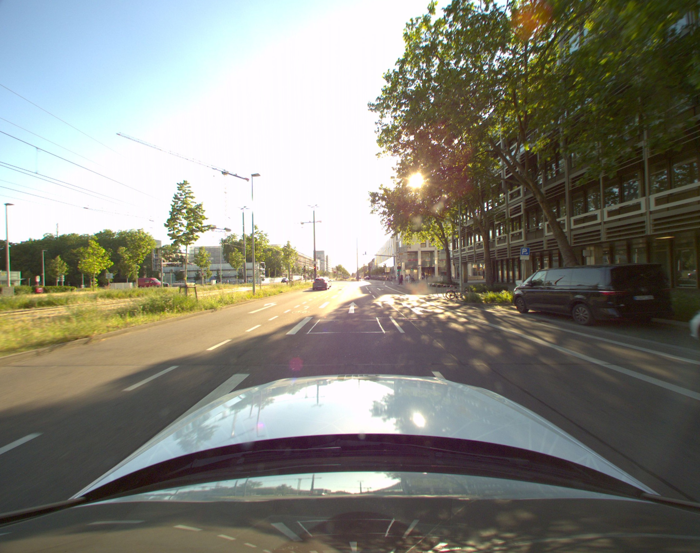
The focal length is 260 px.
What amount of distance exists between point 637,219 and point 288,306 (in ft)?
64.9

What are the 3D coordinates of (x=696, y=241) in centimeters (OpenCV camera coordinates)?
(1982, -190, 1520)

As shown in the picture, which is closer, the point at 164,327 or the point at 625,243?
the point at 164,327

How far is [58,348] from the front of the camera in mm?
5538

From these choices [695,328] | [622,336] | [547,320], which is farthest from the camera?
[547,320]

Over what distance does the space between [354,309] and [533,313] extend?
772cm

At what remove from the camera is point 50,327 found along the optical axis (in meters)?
7.95

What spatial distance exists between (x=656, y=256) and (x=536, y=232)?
7640 millimetres

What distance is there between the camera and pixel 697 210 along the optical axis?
12.0 metres

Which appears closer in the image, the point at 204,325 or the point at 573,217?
the point at 204,325

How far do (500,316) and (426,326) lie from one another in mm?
4305

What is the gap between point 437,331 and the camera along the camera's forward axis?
290 inches

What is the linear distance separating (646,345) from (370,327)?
6.40 meters

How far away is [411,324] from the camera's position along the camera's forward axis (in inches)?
339

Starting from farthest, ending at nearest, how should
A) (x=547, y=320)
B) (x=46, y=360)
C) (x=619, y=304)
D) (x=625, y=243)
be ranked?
(x=625, y=243) → (x=547, y=320) → (x=619, y=304) → (x=46, y=360)

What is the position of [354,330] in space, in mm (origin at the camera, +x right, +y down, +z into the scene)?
(4, 1600, 7646)

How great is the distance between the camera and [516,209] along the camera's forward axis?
2515cm

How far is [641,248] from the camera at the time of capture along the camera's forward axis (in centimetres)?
1889

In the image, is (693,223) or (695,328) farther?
(693,223)

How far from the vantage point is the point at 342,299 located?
18.6 meters

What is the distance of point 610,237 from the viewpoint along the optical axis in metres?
17.1

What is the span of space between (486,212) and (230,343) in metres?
24.7

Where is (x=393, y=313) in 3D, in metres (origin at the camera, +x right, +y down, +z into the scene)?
(1.68, 1.62, 11.31)
